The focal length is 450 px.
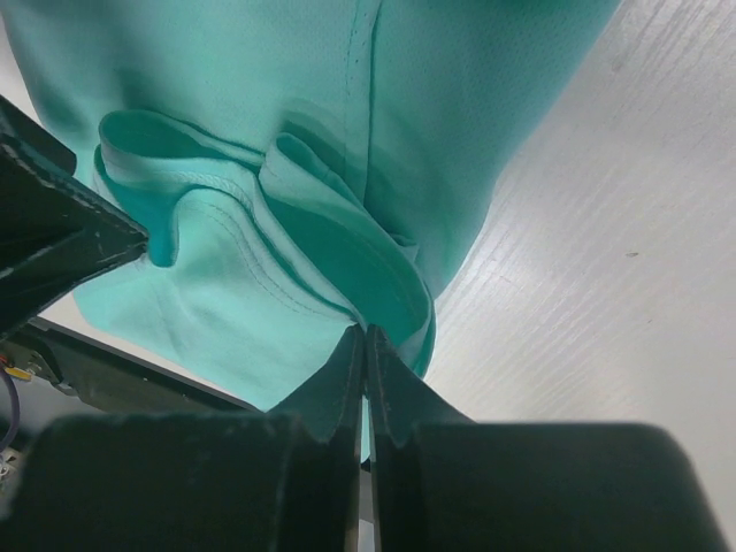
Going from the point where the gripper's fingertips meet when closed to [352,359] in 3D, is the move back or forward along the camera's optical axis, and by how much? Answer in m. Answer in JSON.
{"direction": "back", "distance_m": 0.039}

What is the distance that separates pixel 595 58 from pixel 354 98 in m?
0.071

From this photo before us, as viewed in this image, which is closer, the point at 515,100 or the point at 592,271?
the point at 515,100

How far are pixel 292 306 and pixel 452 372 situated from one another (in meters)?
0.107

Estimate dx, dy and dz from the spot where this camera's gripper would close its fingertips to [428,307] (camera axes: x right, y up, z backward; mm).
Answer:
(23, 8, -16)

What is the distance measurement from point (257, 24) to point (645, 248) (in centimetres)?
14.8

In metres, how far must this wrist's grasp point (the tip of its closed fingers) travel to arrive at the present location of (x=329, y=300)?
0.023

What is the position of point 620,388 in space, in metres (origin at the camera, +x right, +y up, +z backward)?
(0.120, -0.051, -0.212)

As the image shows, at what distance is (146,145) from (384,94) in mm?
95

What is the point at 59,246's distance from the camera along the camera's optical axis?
0.139 m

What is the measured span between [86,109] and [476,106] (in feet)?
0.507

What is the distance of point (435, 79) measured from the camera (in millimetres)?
132

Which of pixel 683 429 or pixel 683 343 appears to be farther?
pixel 683 429

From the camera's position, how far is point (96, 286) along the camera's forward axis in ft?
0.731

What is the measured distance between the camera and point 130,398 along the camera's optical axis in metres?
0.411

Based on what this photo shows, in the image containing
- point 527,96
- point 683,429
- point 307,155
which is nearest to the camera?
point 527,96

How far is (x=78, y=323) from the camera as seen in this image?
0.338 metres

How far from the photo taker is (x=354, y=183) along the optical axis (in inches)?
6.73

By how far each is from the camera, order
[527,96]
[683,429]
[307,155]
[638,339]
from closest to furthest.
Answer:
[527,96] → [307,155] → [638,339] → [683,429]

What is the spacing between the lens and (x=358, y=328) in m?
0.143

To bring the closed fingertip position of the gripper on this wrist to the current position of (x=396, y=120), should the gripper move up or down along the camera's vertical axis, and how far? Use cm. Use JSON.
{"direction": "up", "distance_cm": 7.1}

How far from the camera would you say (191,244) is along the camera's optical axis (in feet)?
0.629

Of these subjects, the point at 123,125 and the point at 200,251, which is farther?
the point at 200,251

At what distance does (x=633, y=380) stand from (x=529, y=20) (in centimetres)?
16.7

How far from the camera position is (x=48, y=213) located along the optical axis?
130mm

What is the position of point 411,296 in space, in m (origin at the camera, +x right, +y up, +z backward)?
(0.015, -0.005, -0.164)

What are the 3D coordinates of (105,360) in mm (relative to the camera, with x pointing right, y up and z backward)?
(-226, -67, -375)
